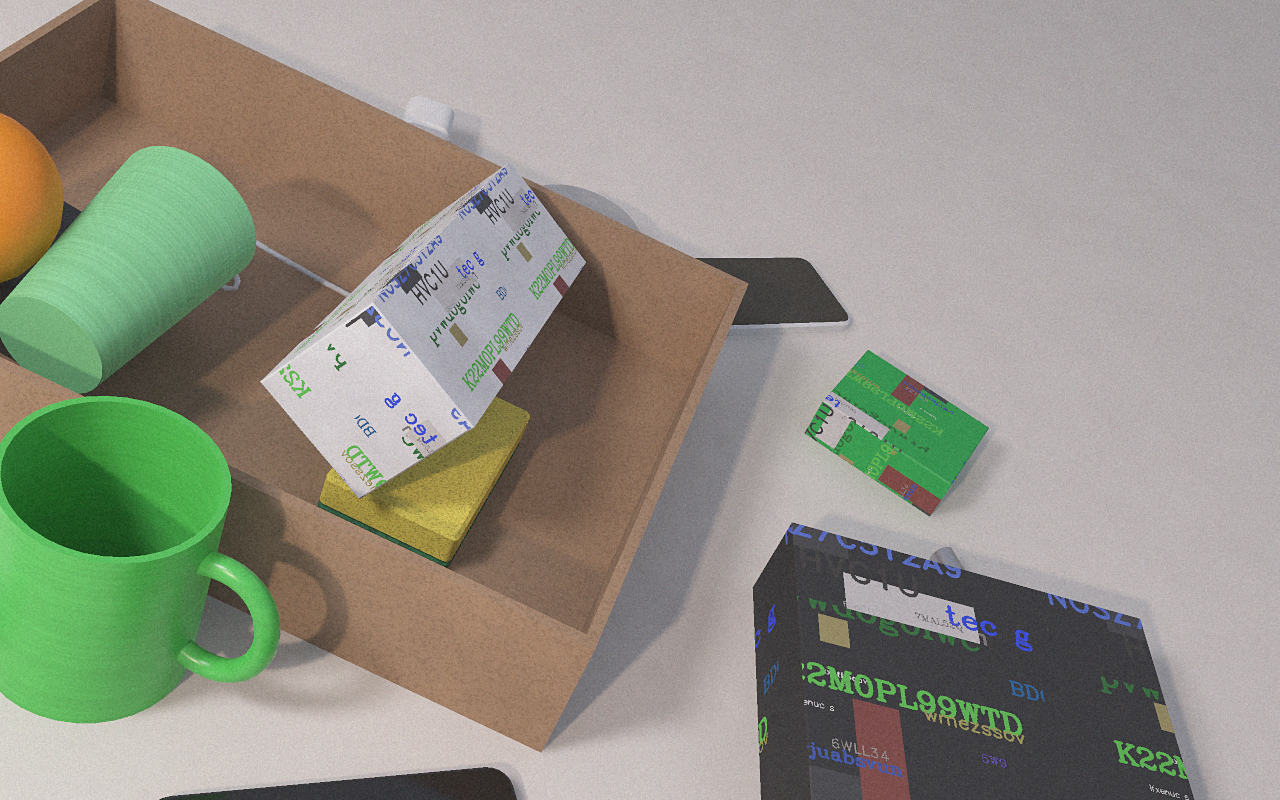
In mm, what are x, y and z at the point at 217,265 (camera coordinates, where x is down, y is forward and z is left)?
(-63, 697, 199)

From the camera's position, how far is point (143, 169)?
0.689 m

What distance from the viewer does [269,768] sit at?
1.963 feet

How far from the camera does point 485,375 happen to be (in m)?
0.669

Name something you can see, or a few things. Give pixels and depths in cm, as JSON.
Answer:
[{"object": "mug", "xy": [114, 608], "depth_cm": 54.1}]

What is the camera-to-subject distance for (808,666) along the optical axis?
668 millimetres

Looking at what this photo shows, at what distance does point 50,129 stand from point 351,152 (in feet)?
0.551

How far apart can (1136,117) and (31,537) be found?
46.34 inches

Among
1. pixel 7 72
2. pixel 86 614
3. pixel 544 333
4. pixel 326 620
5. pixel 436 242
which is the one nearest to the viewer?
pixel 86 614

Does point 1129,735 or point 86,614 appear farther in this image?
point 1129,735

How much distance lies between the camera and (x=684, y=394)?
33.98 inches

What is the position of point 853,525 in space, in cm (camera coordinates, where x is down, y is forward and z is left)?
(7.1, 83.4, -12.0)

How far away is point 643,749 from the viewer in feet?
2.197

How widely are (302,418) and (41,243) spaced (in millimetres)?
138

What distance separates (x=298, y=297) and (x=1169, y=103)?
1.006 m

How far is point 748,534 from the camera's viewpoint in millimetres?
799

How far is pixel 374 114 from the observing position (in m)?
0.835

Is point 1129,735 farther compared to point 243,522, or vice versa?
point 1129,735
